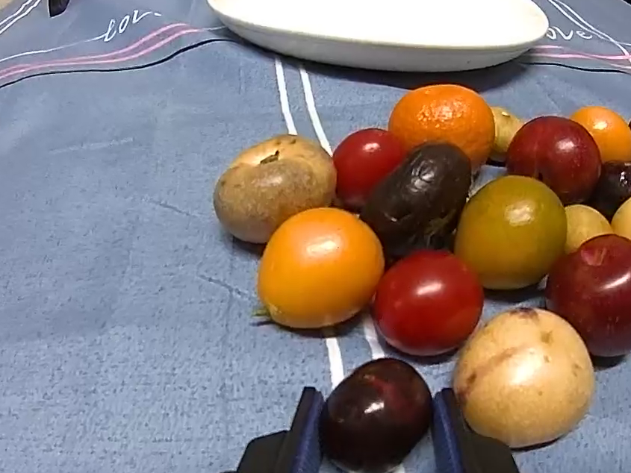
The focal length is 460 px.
Facing the lens head-on, would the pale yellow fruit at x=524, y=380 be off to your left or right? Left.
If I tell a helper to swap the dark purple plum at x=376, y=417 with the pale yellow fruit at x=524, y=380, in which direction would they carry the pale yellow fruit at x=524, y=380 across the image, left or right? Left.
